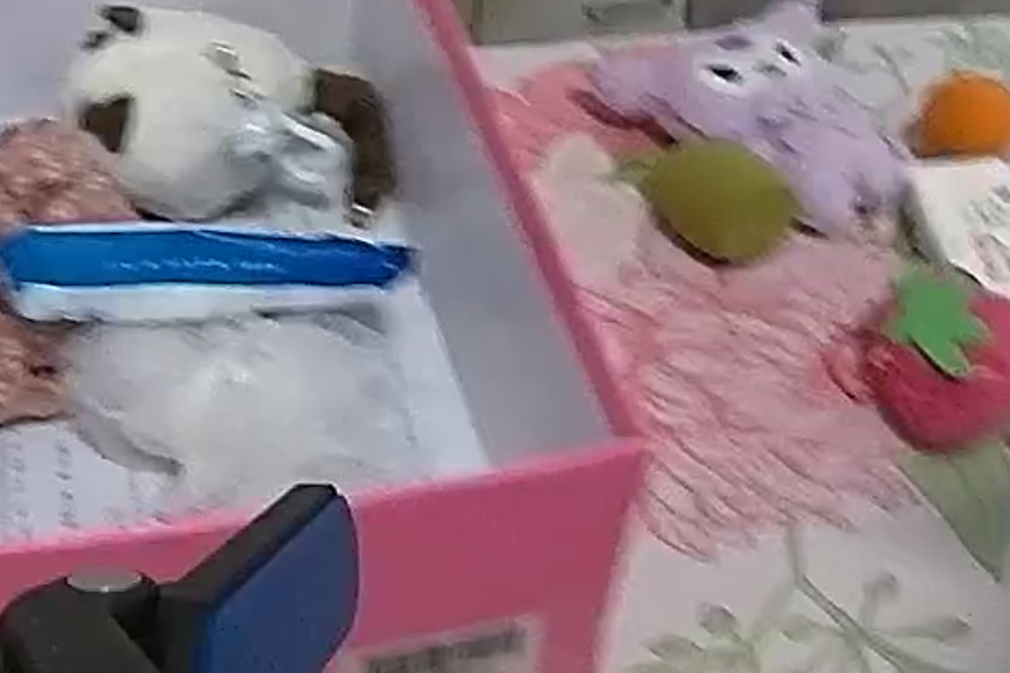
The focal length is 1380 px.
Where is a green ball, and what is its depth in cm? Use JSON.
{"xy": [717, 198], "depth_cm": 48.8}
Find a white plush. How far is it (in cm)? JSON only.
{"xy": [183, 111], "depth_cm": 42.7}
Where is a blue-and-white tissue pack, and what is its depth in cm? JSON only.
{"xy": [201, 268], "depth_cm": 37.0}
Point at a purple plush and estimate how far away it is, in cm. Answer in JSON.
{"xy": [773, 111], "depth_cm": 52.5}
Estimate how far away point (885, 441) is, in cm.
44.2
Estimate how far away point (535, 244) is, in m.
0.34
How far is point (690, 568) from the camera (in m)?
0.39
